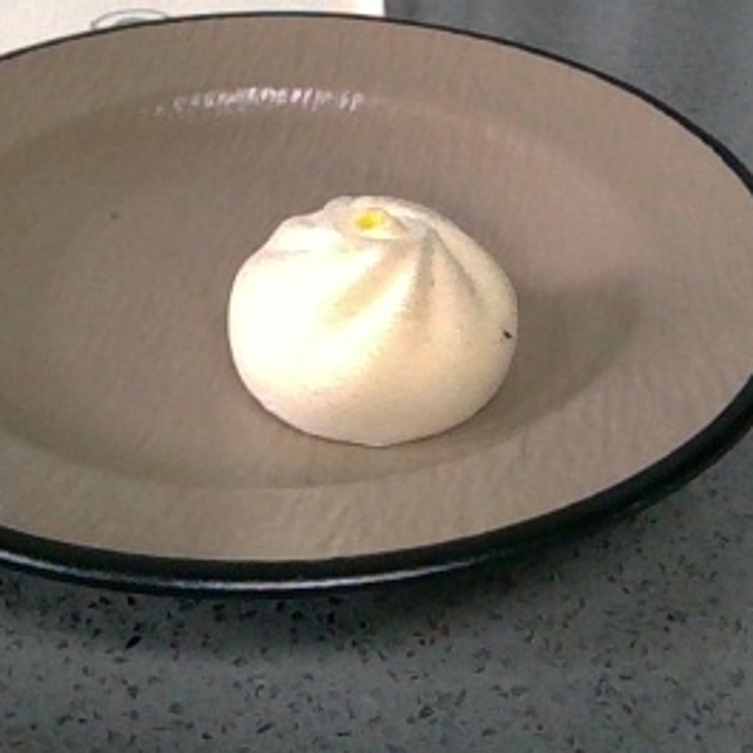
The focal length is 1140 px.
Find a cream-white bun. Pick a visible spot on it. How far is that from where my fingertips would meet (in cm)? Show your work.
Where the fingertips would meet: at (427, 487), depth: about 10.0 cm
Cream-white bun: at (373, 316), depth: about 20.7 cm
Forward = object depth - fingertip depth = 20.7 - 10.0 = 10.7 cm
Right of the fingertips: about -0.2 cm
Down from the fingertips: about -0.7 cm
Distance = sqrt(forward^2 + right^2 + down^2) = sqrt(10.7^2 + (-0.2)^2 + (-0.7)^2) = 10.7 cm
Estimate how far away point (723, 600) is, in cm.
21.5
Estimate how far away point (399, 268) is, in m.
0.21
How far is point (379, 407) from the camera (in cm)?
20.9
